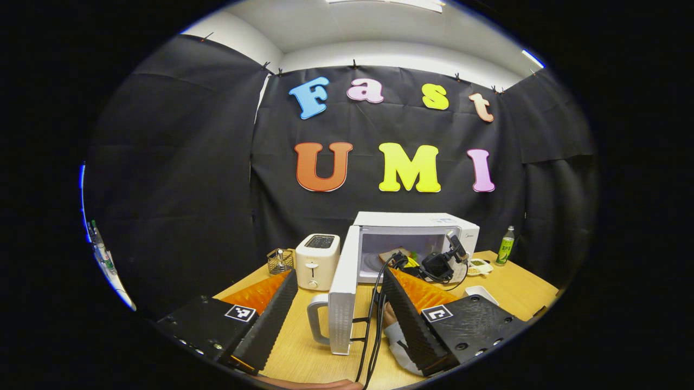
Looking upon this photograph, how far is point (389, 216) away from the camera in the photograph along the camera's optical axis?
63.7 cm

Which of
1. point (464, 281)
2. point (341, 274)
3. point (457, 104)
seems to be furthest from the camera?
point (457, 104)

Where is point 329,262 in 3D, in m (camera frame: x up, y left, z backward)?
(-0.208, 0.047, -0.458)

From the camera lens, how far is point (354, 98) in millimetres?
888

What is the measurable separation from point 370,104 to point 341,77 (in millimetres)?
339

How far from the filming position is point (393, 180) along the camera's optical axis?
885mm

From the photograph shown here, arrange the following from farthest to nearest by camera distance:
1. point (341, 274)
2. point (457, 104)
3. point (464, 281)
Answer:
1. point (457, 104)
2. point (464, 281)
3. point (341, 274)

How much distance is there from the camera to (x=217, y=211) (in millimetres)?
705

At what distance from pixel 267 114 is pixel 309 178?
1.907 feet

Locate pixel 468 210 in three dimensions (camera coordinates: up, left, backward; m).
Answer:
(-0.086, -0.706, -0.818)

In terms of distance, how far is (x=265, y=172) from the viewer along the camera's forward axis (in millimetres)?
911

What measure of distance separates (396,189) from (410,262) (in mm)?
575

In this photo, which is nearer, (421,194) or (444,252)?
(444,252)

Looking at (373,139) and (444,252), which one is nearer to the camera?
(444,252)

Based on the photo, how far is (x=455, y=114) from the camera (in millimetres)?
823

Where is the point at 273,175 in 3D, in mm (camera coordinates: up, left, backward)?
(141, 408, -911)

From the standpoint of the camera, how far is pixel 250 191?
0.908 meters

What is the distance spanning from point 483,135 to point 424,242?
3.011 feet

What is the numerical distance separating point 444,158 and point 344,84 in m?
0.807

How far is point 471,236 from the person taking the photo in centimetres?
41.5

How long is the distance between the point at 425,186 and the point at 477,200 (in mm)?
358

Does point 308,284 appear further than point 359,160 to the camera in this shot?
No

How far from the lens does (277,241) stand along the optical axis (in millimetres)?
942
